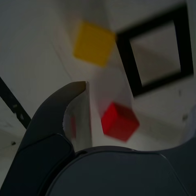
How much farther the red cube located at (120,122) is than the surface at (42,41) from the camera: 3.6 cm.
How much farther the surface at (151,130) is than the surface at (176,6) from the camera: 9.2 cm.
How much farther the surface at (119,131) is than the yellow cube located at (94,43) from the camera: 7.5 cm.
